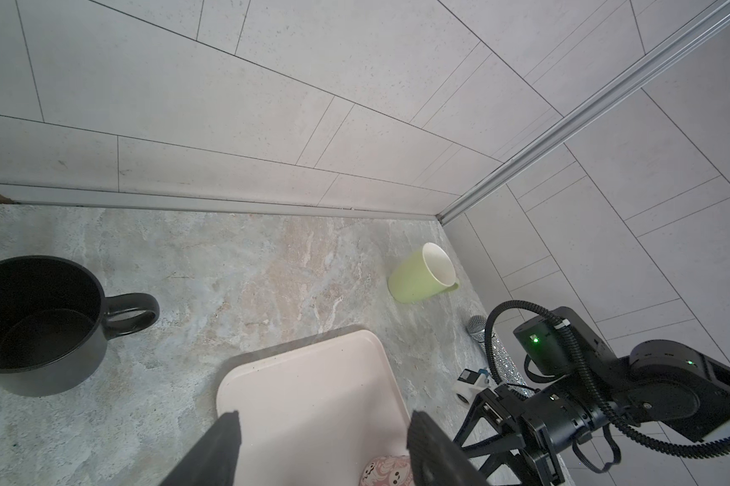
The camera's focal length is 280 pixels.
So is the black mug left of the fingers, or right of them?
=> left
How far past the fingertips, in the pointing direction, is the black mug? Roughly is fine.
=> approximately 140 mm
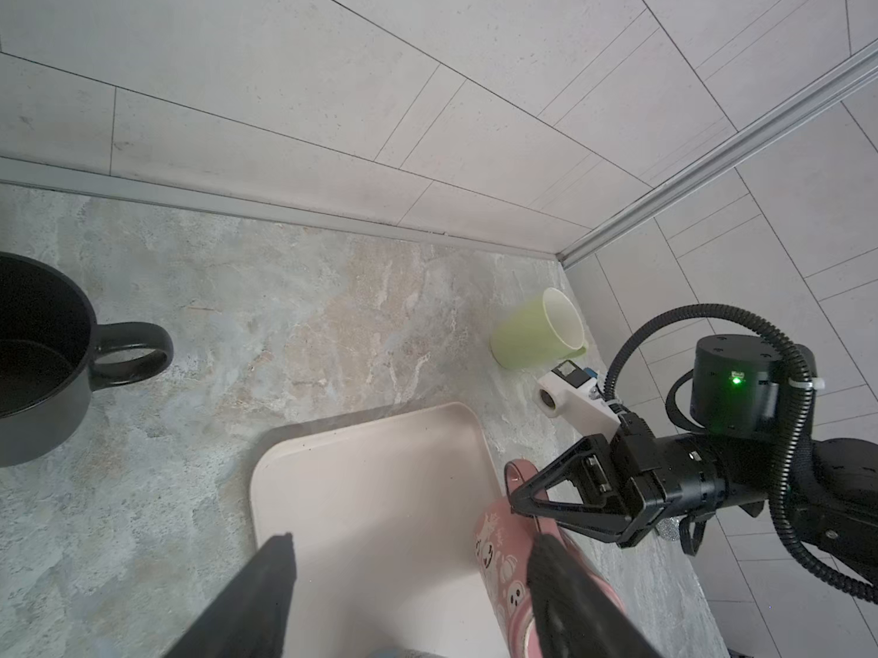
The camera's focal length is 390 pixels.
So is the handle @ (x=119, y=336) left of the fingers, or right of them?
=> left
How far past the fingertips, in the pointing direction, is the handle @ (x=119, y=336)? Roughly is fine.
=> approximately 131 mm
